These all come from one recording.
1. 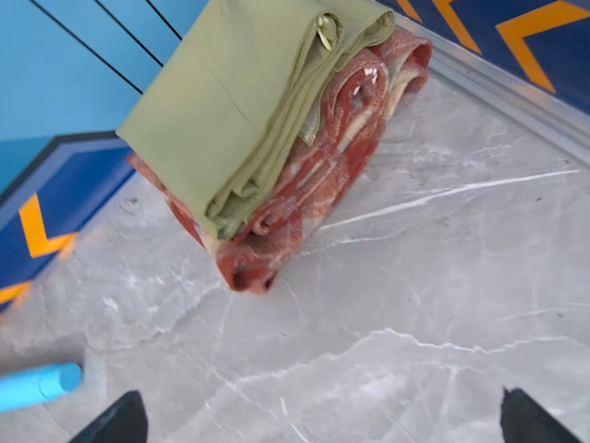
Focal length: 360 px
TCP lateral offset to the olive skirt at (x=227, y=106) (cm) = left 7
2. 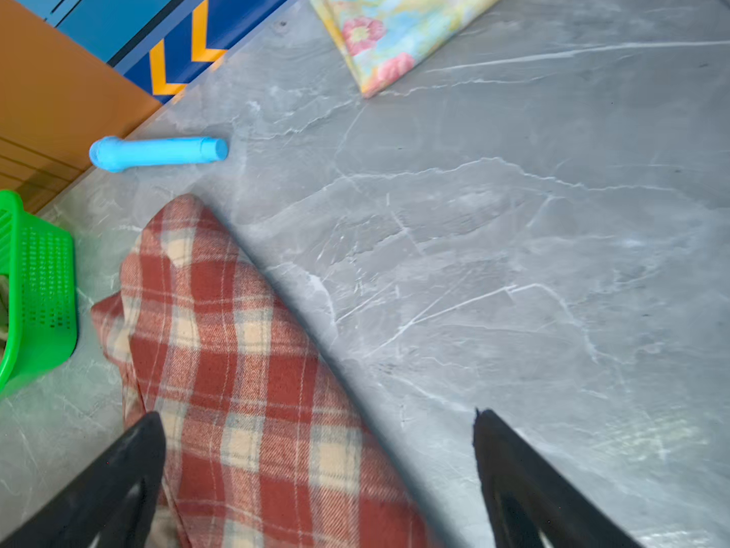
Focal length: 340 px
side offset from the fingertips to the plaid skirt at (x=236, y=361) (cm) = left 8
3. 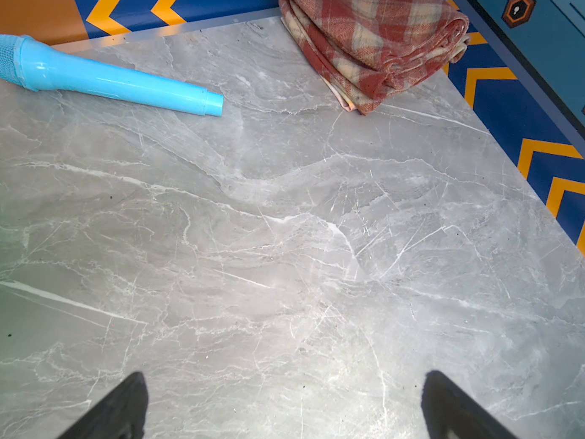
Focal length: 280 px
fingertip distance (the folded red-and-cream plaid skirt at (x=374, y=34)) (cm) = 45
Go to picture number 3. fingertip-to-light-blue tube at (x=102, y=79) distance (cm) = 36
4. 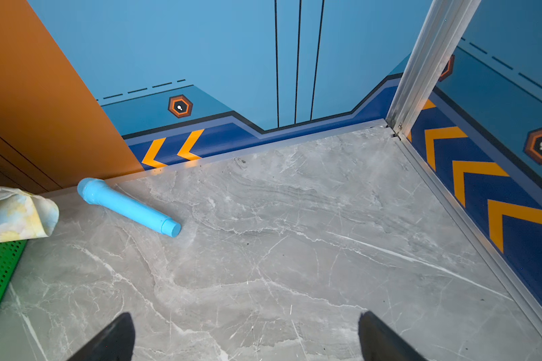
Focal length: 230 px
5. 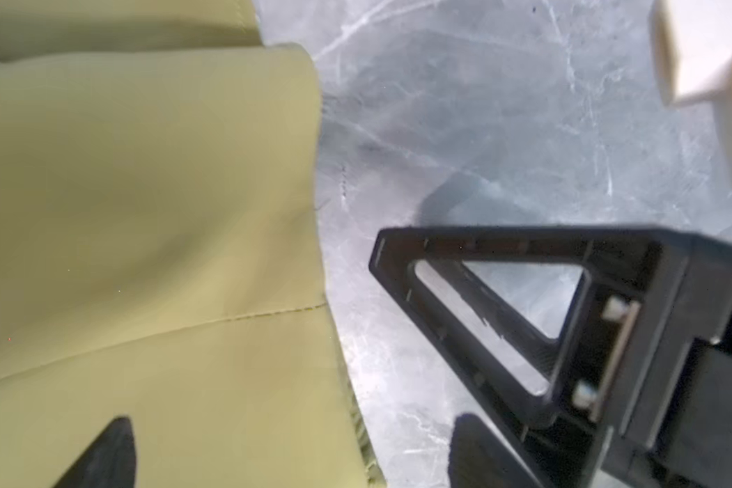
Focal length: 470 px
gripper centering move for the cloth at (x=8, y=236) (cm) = left 9 / up 0
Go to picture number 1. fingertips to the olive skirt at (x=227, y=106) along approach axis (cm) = 23
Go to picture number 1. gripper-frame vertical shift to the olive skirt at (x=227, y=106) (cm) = up 2
